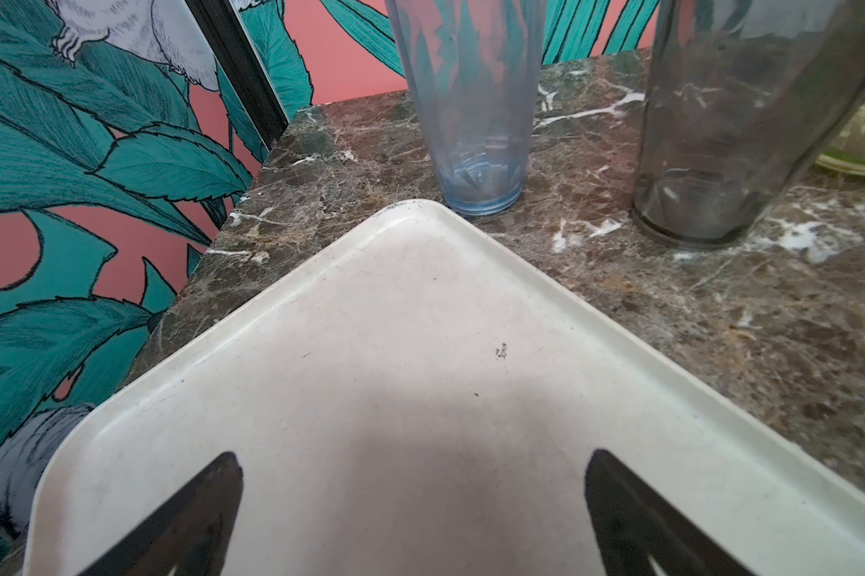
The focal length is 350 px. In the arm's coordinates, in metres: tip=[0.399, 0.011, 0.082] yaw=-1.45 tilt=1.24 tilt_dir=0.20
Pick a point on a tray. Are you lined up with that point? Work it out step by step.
Tray: at (412, 391)
Where the gripper would land if it went straight down: (444, 526)
Offset right in the image ≈ -0.012 m
Offset up in the image ≈ 0.055 m
Image right, in the arm's axes = (cos(yaw), sin(yaw)) = (cos(-1.45), sin(-1.45)) = (0.121, -0.993)
Image up, in the arm's axes = (-sin(yaw), cos(yaw)) = (0.993, 0.121)
Move = offset right × image right + offset up × image up = -0.012 × (0.121, -0.993) + 0.055 × (0.993, 0.121) = (0.053, 0.019) m
Target = tip + move = (0.399, 0.011) + (0.053, 0.019) = (0.452, 0.030) m
Length of the move = √(0.053² + 0.019²) = 0.056 m
Lined up (within 0.02 m)? 0.056 ≥ 0.02, so no
